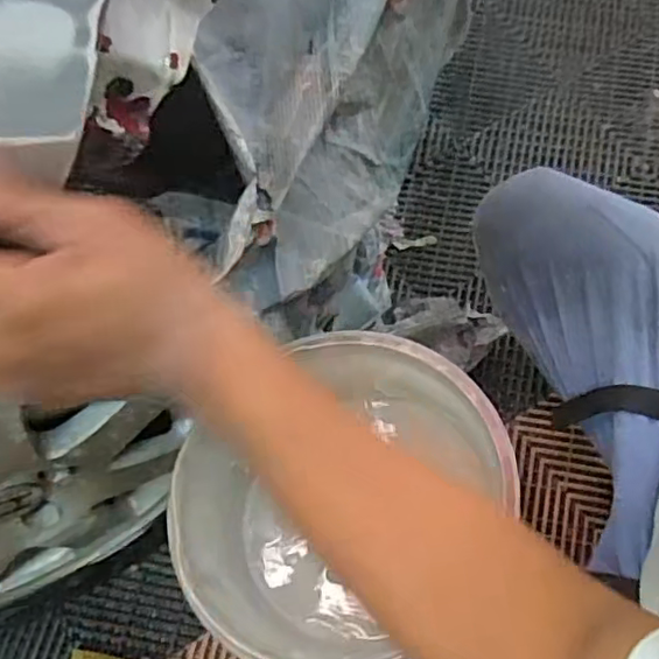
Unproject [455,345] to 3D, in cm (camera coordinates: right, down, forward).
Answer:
(16.8, 2.3, 87.5)

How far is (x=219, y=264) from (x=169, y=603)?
0.549m

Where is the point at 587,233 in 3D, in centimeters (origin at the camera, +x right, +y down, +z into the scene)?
(25.3, -9.3, 64.1)

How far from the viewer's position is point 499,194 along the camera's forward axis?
0.711 metres

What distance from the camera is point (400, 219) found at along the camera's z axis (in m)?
1.047

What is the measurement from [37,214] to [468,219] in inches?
31.13

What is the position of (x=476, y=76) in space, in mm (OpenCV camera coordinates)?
(248, -412, 1126)

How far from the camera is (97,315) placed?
1.056 ft

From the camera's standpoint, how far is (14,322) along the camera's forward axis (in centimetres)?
31.2

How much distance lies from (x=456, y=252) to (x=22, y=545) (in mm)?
659

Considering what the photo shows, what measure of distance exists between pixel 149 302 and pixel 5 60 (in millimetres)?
121

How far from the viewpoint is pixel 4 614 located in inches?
31.86

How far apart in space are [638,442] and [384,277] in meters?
0.527

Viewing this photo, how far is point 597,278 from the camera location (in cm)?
60.9

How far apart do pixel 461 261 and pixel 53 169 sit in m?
0.715

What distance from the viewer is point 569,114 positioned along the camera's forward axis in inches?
42.30

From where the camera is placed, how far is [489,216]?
70.4 centimetres

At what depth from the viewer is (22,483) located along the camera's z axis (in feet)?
2.157
